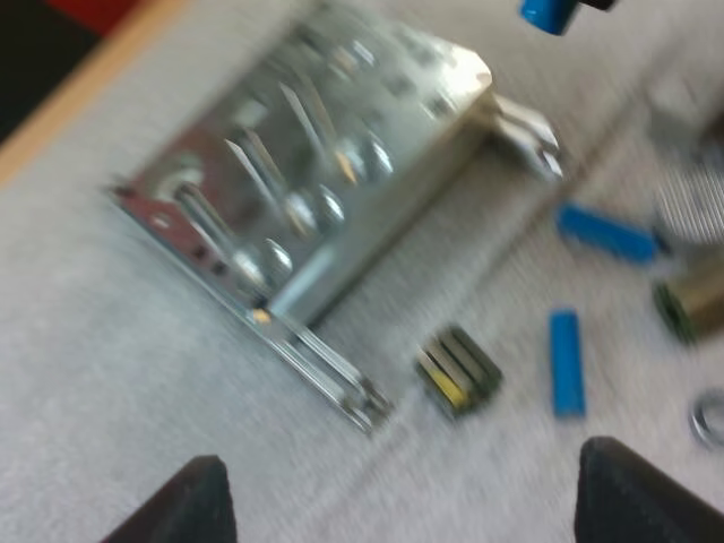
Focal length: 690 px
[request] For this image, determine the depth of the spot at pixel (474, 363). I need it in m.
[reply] About 0.397 m from the camera.
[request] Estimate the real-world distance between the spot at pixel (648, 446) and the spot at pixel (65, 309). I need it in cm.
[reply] roughly 42.8 cm
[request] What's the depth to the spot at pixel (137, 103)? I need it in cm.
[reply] The depth is 63.2 cm.
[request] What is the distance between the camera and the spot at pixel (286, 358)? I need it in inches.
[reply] About 17.5 in.
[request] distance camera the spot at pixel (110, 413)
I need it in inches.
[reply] It's about 19.0 in away.
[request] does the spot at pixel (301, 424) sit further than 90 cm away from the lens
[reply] No.
